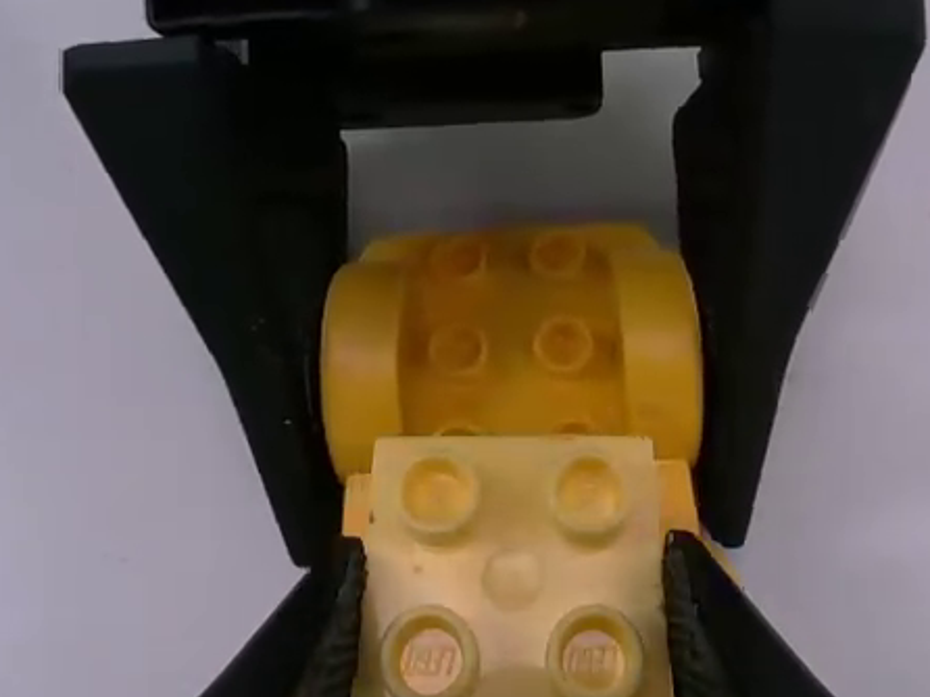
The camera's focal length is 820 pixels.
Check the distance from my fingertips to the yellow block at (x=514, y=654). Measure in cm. 1.1 cm
